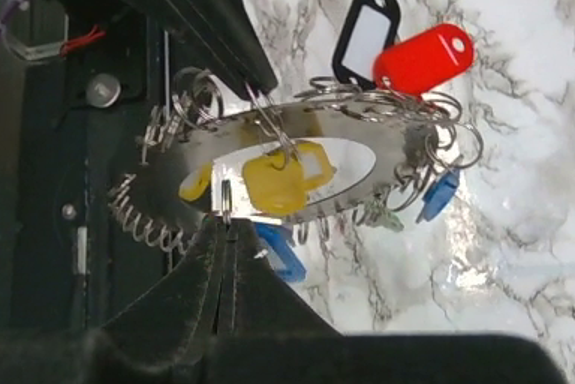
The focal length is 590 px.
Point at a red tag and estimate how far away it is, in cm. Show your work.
Position in the image: (431, 59)
Opposite edges: (412, 38), (435, 86)
Size in pixels = √((435 - 412)² + (86 - 38)²) = 53 px
True size ≈ 2.1 cm
Distance = focal length · true size / size in pixels = 590 · 2.1 / 53 = 23.4 cm
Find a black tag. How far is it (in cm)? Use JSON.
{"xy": [372, 23], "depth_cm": 22.8}
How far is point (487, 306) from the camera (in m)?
0.37
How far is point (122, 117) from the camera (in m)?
0.47
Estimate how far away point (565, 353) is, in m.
0.35
